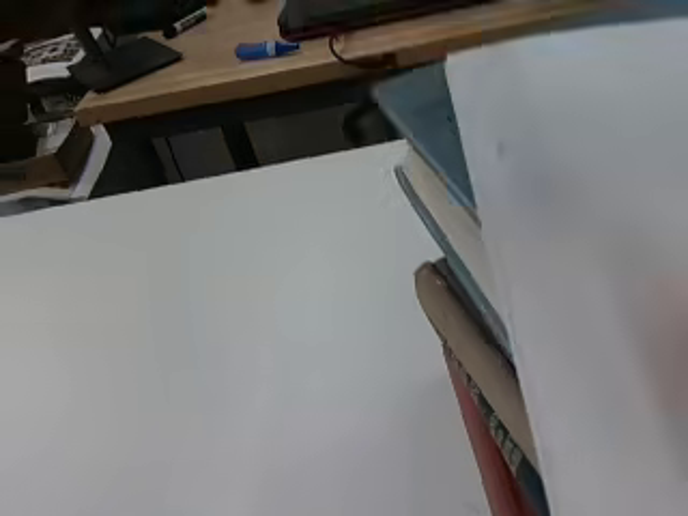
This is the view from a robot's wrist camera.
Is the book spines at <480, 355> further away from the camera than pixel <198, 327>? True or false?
false
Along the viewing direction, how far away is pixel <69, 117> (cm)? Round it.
146 cm from the camera.
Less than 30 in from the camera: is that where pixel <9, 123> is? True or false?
false
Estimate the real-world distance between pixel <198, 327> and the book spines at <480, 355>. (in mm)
Roughly 226 mm in a straight line.
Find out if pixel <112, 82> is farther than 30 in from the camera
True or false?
true
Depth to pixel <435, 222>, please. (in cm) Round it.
I'd say 22 cm.
